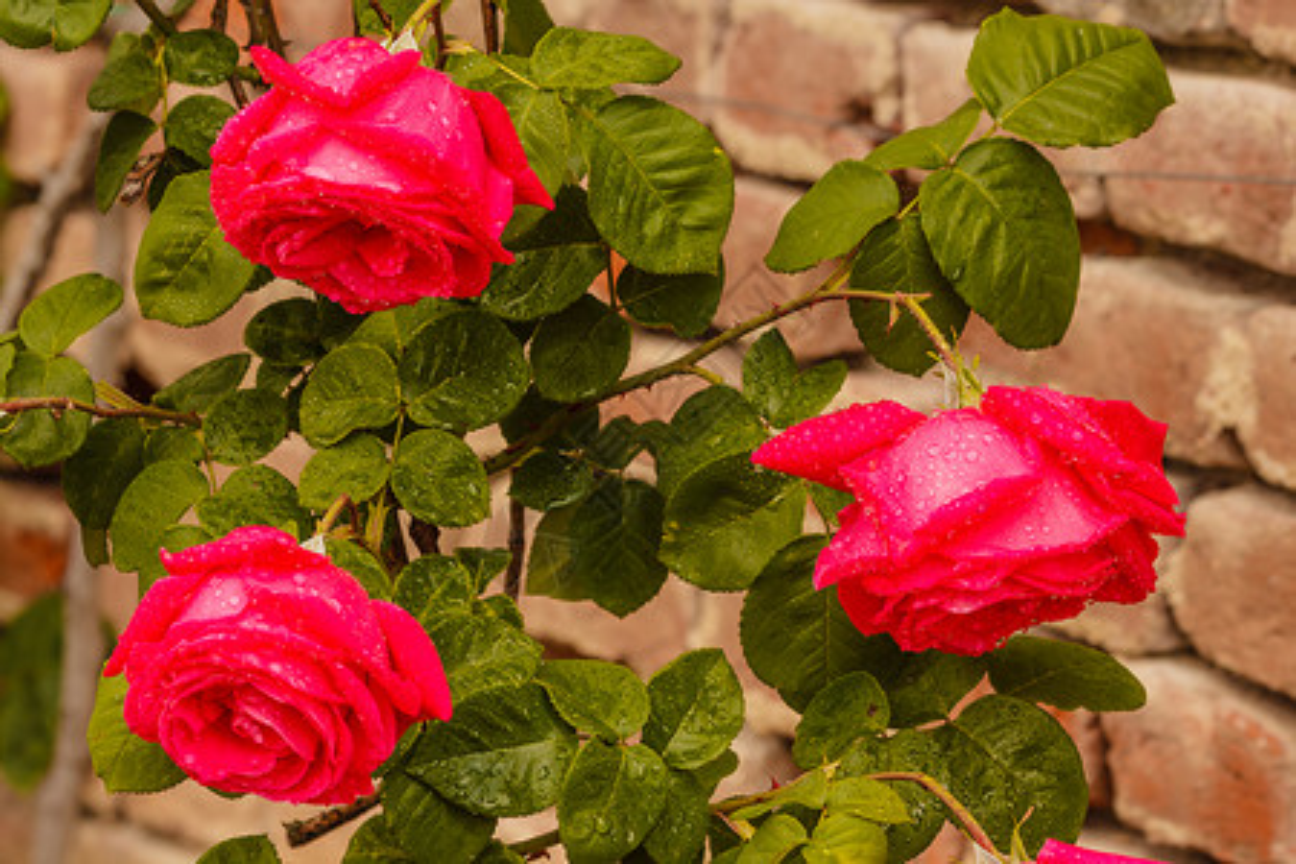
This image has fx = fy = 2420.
The green leaf @ (1006, 240) lies at a distance from the spot at pixel (332, 275) of about 17 cm.
Comparing how far the green leaf @ (1006, 240) and the spot at pixel (1136, 326) are from the camera, the nearer is the green leaf @ (1006, 240).
Looking through the camera, the pink rose @ (983, 514) is about 53 cm away.
By my estimate, the spot at pixel (332, 275) is 57 cm from the camera.
The straight-line distance between the spot at pixel (712, 191) and the pink rose @ (983, 514) is 13 cm.
Looking through the camera, the spot at pixel (712, 191) is about 61 cm away.
By my estimate, the spot at pixel (424, 171) is 54 cm from the camera.
